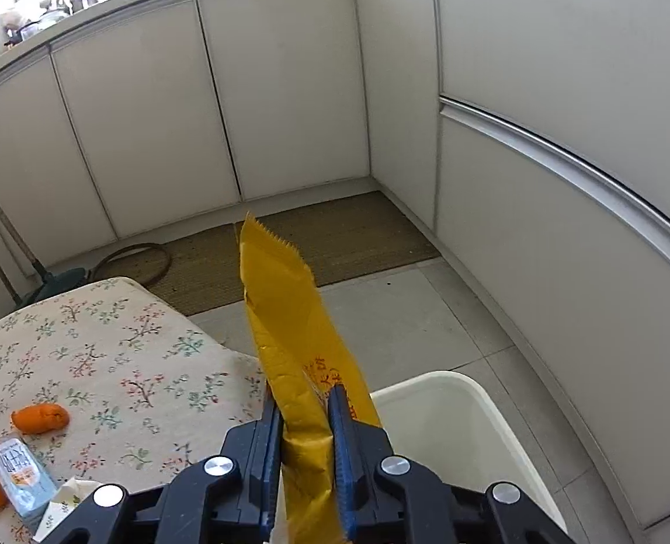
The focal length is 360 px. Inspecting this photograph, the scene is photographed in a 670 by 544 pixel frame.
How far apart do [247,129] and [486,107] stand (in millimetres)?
636

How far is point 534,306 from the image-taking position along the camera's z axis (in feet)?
1.69

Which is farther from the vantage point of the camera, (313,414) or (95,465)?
(95,465)

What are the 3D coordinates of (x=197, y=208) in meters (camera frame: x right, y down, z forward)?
(-0.398, -0.195, 0.995)

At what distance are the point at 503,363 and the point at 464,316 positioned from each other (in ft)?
0.46

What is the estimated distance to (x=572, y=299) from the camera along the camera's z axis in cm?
42.5

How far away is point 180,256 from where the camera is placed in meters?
0.99

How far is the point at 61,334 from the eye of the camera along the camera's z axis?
1.270ft

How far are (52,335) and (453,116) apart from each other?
29.40 inches

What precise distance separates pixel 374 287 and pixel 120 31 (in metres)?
0.91

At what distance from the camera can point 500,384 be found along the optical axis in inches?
23.11

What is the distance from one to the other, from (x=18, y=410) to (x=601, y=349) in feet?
2.42

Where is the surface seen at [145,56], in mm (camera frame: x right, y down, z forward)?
(-453, -559, 695)

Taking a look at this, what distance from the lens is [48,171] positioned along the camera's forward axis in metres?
0.75

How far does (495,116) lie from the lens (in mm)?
489

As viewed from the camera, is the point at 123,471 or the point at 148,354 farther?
the point at 148,354

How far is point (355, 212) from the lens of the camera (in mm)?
1079

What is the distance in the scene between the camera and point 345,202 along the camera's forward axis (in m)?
1.13

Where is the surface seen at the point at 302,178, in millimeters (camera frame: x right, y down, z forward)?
(-92, -279, 1049)

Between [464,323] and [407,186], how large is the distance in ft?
1.22

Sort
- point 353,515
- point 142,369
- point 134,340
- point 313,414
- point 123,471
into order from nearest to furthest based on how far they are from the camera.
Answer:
1. point 353,515
2. point 313,414
3. point 123,471
4. point 142,369
5. point 134,340

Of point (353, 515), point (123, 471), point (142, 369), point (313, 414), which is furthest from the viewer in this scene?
point (142, 369)

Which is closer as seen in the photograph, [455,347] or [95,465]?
[95,465]
